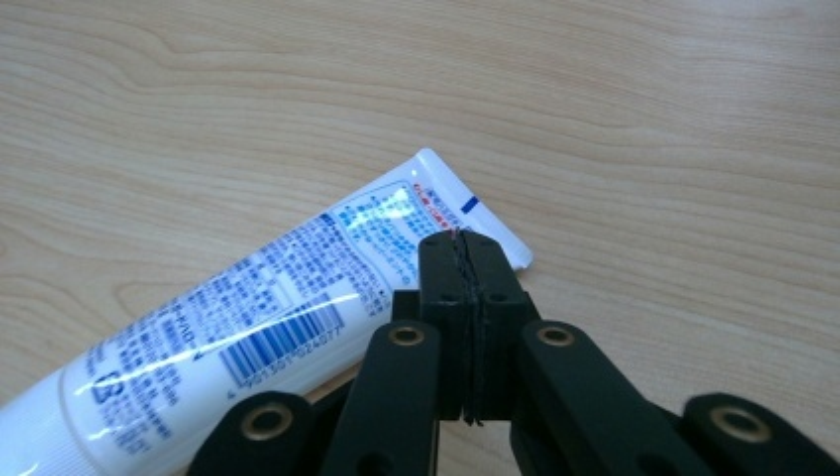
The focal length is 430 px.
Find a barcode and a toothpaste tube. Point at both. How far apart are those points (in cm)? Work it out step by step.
Barcode: at (314, 320), depth ≈ 12.2 cm
Toothpaste tube: at (272, 324), depth ≈ 11.9 cm
Difference in the image plane ≈ 1.1 cm
Depth difference = 12.2 − 11.9 = 0.3 cm
Distance = √(difference in the image plane² + depth difference²) = √(1.1² + 0.3²) = 1.1 cm
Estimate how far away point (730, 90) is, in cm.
18.4
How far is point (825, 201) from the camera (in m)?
0.158
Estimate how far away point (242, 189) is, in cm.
17.5
